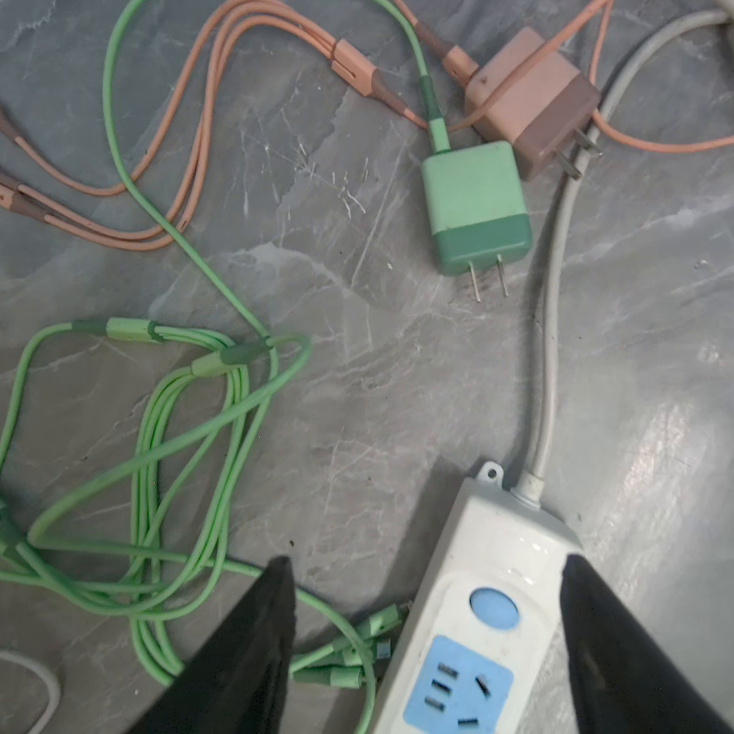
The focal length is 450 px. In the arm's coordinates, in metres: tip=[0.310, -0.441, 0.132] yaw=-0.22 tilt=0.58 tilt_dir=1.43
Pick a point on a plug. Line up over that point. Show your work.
Plug: at (477, 213)
Going straight down, the gripper lands at: (436, 472)
Offset right in the image: about 0.018 m
Offset up in the image: about 0.106 m
Image right, in the arm's axes = (cos(yaw), sin(yaw)) = (cos(-0.22), sin(-0.22)) = (0.976, -0.218)
Image up, in the arm's axes = (-sin(yaw), cos(yaw)) = (0.218, 0.976)
Move = offset right * image right + offset up * image up = 0.018 * (0.976, -0.218) + 0.106 * (0.218, 0.976) = (0.041, 0.100) m
Goal = tip + move = (0.310, -0.441) + (0.041, 0.100) = (0.351, -0.341) m
Length of the move = sqrt(0.041^2 + 0.100^2) = 0.108 m
Lined up already (within 0.02 m)? 0.108 >= 0.02, so no
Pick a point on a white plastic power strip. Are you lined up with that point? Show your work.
White plastic power strip: at (482, 621)
Going straight down, the gripper lands at: (436, 472)
Offset right in the image: about 0.018 m
Offset up in the image: about -0.048 m
Image right, in the arm's axes = (cos(yaw), sin(yaw)) = (cos(-0.22), sin(-0.22)) = (0.976, -0.218)
Image up, in the arm's axes = (-sin(yaw), cos(yaw)) = (0.218, 0.976)
Move = offset right * image right + offset up * image up = 0.018 * (0.976, -0.218) + (-0.048) * (0.218, 0.976) = (0.007, -0.051) m
Goal = tip + move = (0.310, -0.441) + (0.007, -0.051) = (0.317, -0.492) m
Length of the move = sqrt(0.007^2 + (-0.051)^2) = 0.051 m
Lined up (within 0.02 m)? 0.051 >= 0.02, so no
